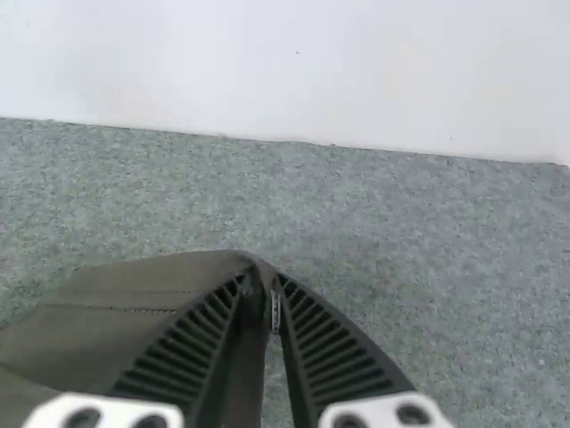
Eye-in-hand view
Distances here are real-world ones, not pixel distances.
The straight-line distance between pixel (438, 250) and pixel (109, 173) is 15 inches.
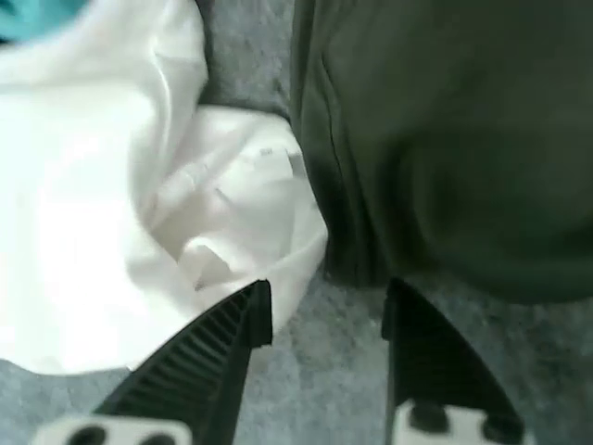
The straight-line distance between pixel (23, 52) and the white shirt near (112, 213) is 2 inches.
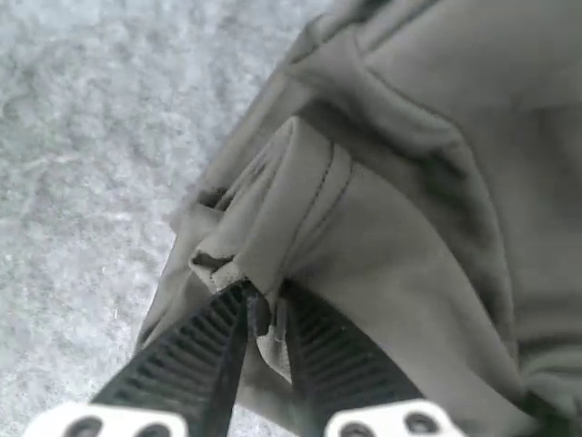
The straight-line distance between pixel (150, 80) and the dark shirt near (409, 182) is 4 inches.
